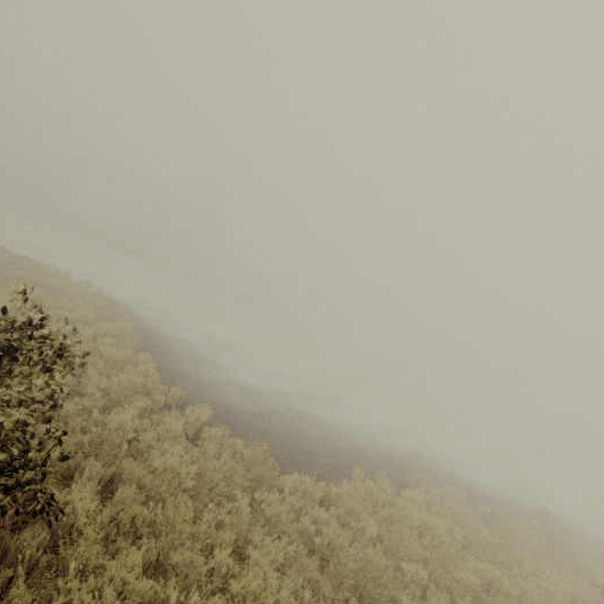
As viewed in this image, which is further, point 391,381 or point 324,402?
point 391,381

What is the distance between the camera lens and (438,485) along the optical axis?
12.4m

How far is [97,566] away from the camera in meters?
4.26

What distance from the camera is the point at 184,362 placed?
1344 centimetres

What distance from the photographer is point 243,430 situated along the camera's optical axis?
32.2 ft

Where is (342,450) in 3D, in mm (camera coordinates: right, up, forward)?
(1261, -4558, 11667)

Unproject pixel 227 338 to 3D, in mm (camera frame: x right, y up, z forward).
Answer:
(-4511, -2127, 22341)

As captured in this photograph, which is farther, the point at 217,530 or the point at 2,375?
the point at 217,530

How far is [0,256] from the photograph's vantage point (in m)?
13.9

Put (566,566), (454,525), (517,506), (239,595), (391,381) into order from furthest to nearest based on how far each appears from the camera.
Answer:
(391,381)
(517,506)
(566,566)
(454,525)
(239,595)

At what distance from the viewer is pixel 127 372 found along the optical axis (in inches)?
352

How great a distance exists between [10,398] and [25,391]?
1.08ft

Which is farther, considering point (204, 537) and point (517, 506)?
point (517, 506)

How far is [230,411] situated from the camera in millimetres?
10746

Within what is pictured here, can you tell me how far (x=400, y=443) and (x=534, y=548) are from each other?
6951 millimetres

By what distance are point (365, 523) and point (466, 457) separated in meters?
14.6

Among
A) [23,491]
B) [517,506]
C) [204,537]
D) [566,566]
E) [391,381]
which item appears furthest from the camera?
[391,381]

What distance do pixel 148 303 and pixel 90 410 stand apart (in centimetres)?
1536
